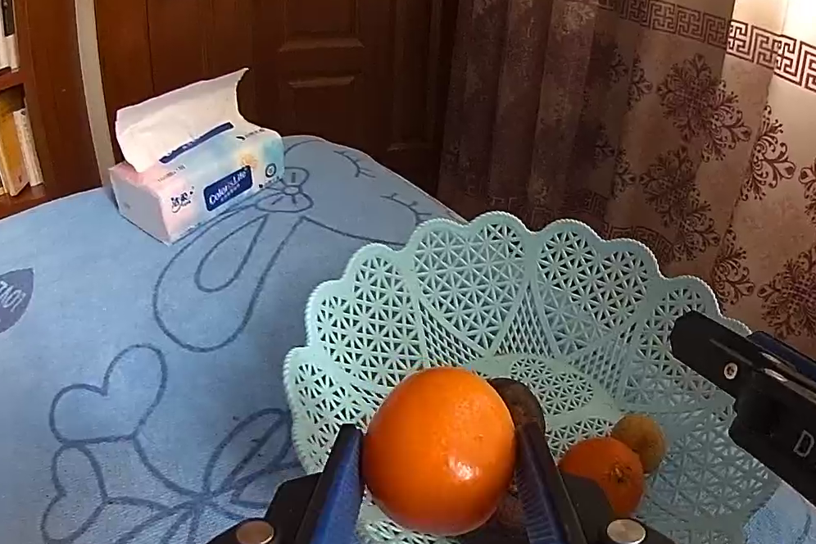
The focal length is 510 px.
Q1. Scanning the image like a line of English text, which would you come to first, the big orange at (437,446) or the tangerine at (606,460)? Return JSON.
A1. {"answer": "the big orange"}

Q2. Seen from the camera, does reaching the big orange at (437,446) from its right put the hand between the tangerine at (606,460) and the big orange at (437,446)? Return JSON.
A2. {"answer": "yes"}

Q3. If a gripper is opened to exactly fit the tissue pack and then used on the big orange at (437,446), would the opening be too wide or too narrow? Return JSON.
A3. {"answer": "too wide"}

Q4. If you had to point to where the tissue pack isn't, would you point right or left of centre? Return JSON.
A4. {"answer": "right"}

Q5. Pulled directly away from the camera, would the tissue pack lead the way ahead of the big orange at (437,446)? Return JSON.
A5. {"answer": "yes"}

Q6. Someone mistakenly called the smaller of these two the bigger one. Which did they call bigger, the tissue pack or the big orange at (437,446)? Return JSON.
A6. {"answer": "the big orange"}

